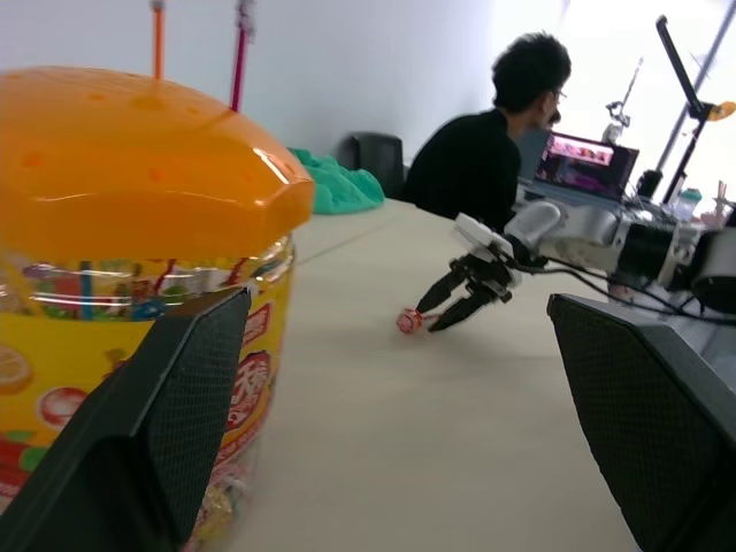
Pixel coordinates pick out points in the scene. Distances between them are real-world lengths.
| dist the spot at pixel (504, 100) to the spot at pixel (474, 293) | 88.0 cm |
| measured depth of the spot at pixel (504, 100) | 116.5 cm |
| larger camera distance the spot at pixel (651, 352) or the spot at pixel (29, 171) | the spot at pixel (29, 171) |
